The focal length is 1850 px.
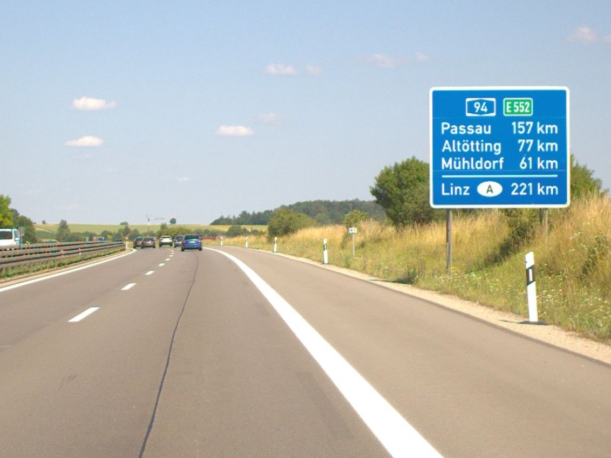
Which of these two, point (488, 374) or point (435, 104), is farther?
point (435, 104)

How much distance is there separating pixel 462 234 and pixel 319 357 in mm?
40098

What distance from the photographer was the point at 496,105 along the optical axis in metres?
46.7

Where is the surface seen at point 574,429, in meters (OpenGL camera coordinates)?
(1.95, -1.44, -13.45)

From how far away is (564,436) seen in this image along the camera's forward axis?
13050mm

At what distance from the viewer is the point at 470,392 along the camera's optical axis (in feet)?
53.5

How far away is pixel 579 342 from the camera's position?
22839 millimetres

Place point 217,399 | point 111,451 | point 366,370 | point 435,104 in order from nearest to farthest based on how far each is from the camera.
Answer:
point 111,451 < point 217,399 < point 366,370 < point 435,104

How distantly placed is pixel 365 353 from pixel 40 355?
12.5ft

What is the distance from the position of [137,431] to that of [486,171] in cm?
3362

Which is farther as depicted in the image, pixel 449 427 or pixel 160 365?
pixel 160 365

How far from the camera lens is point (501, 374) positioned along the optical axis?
1816 cm

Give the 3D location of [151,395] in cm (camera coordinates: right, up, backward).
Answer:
(-137, -148, -1646)

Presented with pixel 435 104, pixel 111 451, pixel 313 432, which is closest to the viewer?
pixel 111 451

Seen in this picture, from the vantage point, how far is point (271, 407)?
50.0 feet

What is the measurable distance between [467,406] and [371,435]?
211 centimetres

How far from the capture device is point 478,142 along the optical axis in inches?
1835

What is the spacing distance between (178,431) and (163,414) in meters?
1.18

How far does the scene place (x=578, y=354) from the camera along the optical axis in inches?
810

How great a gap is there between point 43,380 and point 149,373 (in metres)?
1.26

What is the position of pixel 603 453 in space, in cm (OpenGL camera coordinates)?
(195, -146, -1219)

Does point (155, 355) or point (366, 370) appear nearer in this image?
point (366, 370)

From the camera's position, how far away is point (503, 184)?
46.6 metres
